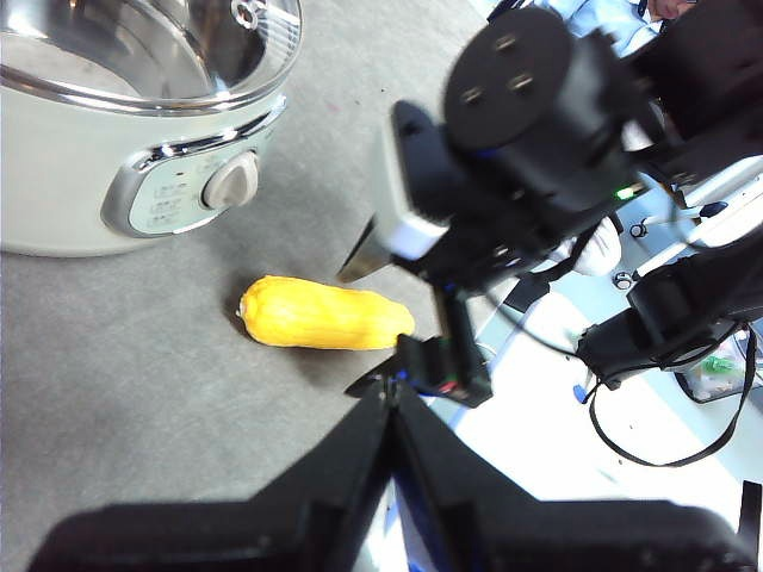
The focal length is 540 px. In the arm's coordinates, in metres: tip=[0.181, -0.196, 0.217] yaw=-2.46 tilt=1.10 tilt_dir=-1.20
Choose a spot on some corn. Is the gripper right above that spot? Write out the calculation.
Corn: at (323, 315)
Going straight down, the gripper lands at: (181, 554)
Error right in the image ≈ 0.050 m
Error up in the image ≈ 0.141 m
Image right, in the arm's axes = (cos(yaw), sin(yaw)) = (cos(-2.46), sin(-2.46)) = (-0.777, -0.630)
Image up, in the arm's axes = (-sin(yaw), cos(yaw)) = (0.630, -0.777)
Move = error right × image right + error up × image up = 0.050 × (-0.777, -0.630) + 0.141 × (0.630, -0.777) = (0.050, -0.141) m
New position = tip + move = (0.181, -0.196) + (0.050, -0.141) = (0.231, -0.337) m
Distance to move = √(0.050² + (-0.141)²) = 0.150 m
Lined up (within 0.02 m)? 0.150 ≥ 0.02, so no
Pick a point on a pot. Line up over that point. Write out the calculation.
Pot: at (144, 179)
Going straight down, the gripper lands at: (181, 554)
Error right in the image ≈ -0.073 m
Error up in the image ≈ 0.135 m
Image right, in the arm's axes = (cos(yaw), sin(yaw)) = (cos(-2.46), sin(-2.46)) = (-0.777, -0.630)
Image up, in the arm's axes = (-sin(yaw), cos(yaw)) = (0.630, -0.777)
Move = error right × image right + error up × image up = -0.073 × (-0.777, -0.630) + 0.135 × (0.630, -0.777) = (0.142, -0.059) m
New position = tip + move = (0.181, -0.196) + (0.142, -0.059) = (0.323, -0.255) m
Distance to move = √(0.142² + (-0.059)²) = 0.154 m
Lined up to begin with (within 0.02 m)? 0.154 ≥ 0.02, so no
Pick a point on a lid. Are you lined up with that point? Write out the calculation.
Lid: at (144, 49)
Going straight down, the gripper lands at: (181, 554)
Error right in the image ≈ -0.106 m
Error up in the image ≈ 0.303 m
Image right, in the arm's axes = (cos(yaw), sin(yaw)) = (cos(-2.46), sin(-2.46)) = (-0.777, -0.630)
Image up, in the arm's axes = (-sin(yaw), cos(yaw)) = (0.630, -0.777)
Move = error right × image right + error up × image up = -0.106 × (-0.777, -0.630) + 0.303 × (0.630, -0.777) = (0.273, -0.169) m
New position = tip + move = (0.181, -0.196) + (0.273, -0.169) = (0.454, -0.365) m
Distance to move = √(0.273² + (-0.169)²) = 0.321 m
Lined up (within 0.02 m)? 0.321 ≥ 0.02, so no
